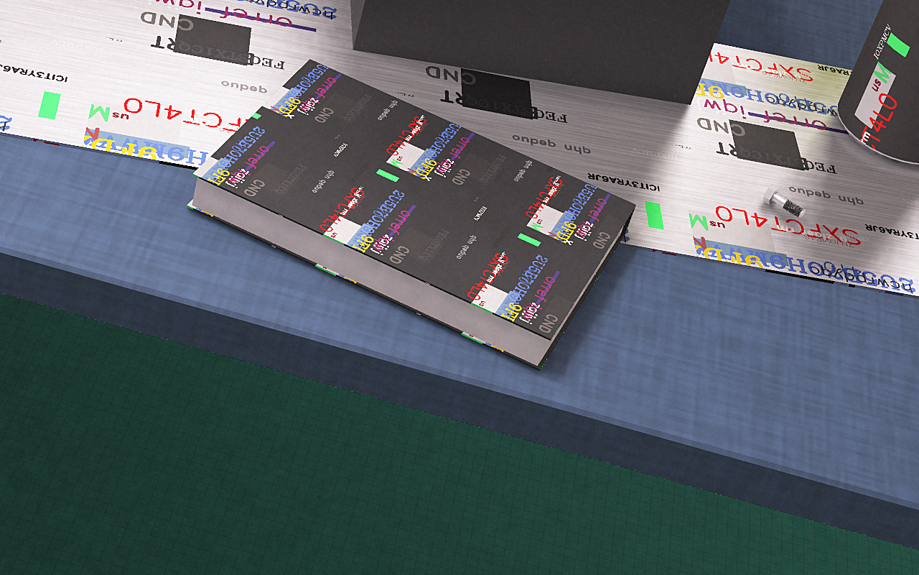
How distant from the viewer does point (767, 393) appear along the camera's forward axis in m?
0.946

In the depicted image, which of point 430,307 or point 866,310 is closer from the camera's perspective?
point 430,307

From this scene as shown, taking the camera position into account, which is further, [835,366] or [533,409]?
[835,366]

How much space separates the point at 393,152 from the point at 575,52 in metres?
0.164

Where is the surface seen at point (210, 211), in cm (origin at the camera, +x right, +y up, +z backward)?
(-12.1, 3.7, -94.3)

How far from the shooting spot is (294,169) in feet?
3.132

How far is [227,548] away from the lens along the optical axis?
1822 millimetres

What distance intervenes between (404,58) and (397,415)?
961 mm

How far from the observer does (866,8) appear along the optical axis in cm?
127.7

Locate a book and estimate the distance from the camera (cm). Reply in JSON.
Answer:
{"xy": [416, 210], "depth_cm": 95.3}

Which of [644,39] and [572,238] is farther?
[644,39]

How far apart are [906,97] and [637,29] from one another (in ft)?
0.520

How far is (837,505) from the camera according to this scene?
3.005 feet

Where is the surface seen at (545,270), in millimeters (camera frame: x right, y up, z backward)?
(42, 8, -941)

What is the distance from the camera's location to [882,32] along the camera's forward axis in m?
1.105

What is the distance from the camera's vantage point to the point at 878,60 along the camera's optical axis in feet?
3.641

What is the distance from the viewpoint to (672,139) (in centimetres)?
109.5

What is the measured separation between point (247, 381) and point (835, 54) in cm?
93.7
